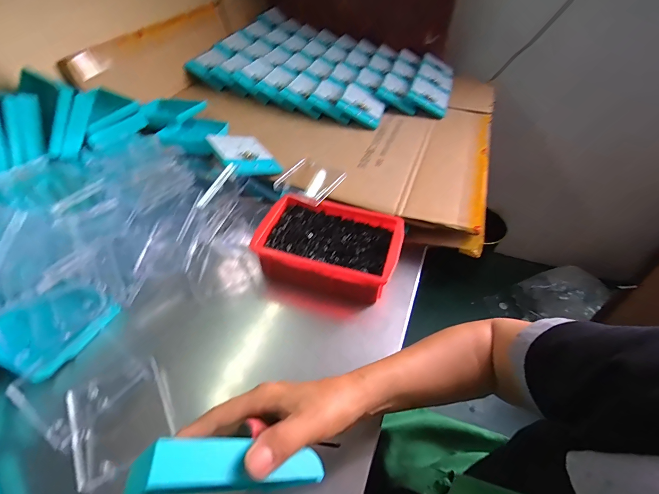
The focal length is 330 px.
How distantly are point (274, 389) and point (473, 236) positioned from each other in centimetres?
38.0

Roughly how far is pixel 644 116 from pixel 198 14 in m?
1.039

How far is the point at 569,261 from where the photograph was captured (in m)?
1.486

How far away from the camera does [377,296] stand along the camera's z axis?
463 mm

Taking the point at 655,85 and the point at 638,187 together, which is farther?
the point at 638,187

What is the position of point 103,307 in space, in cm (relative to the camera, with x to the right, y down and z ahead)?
(-28.6, 7.7, 41.4)

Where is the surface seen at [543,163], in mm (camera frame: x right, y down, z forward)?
(668, -259, 1022)

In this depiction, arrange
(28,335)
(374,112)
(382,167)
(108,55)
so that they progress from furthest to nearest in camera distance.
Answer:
(108,55) > (374,112) > (382,167) > (28,335)

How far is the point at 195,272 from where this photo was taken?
0.489 m

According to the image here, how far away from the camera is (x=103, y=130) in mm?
528

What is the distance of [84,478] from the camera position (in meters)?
0.313

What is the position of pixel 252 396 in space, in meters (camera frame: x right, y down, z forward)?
(-0.062, 0.120, 0.263)

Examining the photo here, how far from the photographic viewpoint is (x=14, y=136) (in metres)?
0.449

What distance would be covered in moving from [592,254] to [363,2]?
1.335 m

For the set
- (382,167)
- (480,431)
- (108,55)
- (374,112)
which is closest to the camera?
(480,431)

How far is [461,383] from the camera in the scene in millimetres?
330

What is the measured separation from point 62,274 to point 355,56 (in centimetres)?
84.3

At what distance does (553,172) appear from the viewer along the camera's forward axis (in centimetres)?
105.4

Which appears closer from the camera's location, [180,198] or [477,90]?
[180,198]

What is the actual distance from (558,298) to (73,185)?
1.489 meters

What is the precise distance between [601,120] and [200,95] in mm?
919

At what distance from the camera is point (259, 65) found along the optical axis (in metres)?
0.785

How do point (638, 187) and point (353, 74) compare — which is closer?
point (353, 74)
